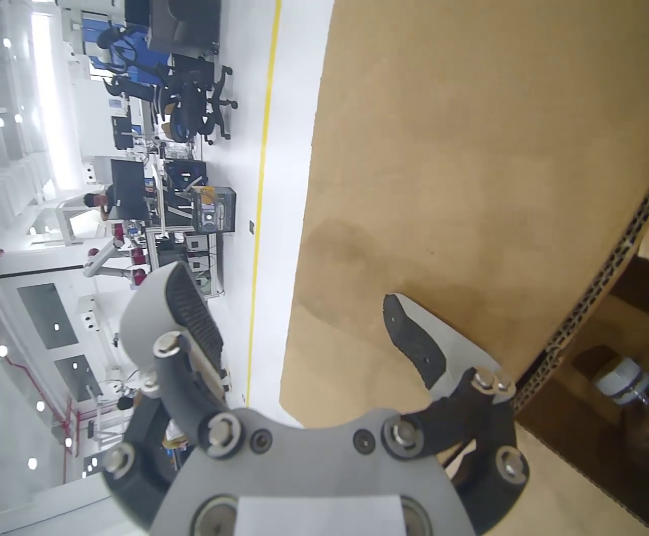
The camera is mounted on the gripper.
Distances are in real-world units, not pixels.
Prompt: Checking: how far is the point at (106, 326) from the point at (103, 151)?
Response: Best guess: 363.0 centimetres.

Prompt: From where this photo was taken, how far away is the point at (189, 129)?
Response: I'd estimate 242.6 centimetres.

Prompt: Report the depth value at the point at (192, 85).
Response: The camera is 221.7 centimetres from the point at (192, 85).

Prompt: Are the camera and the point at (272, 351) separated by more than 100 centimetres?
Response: yes

